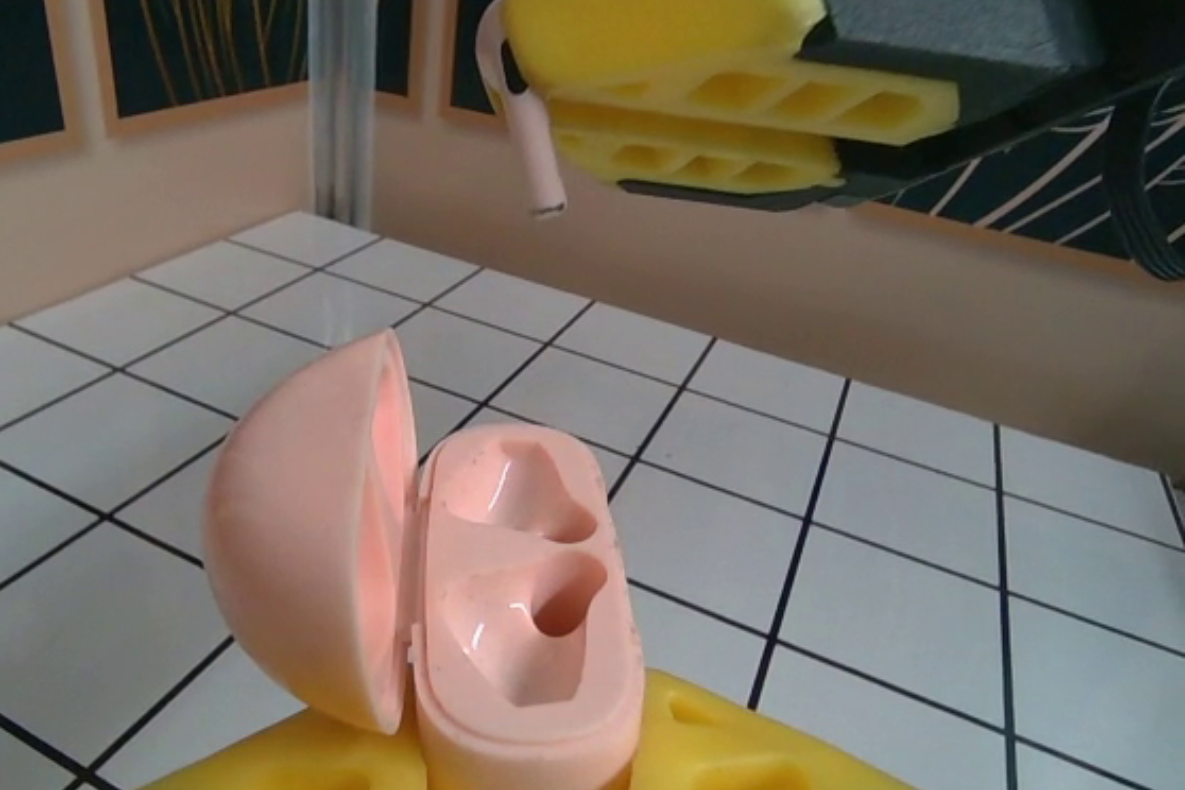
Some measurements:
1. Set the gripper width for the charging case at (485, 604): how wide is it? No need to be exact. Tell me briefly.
Approximately 4 centimeters.
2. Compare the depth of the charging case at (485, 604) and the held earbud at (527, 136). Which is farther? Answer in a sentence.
The held earbud, it's more distant.
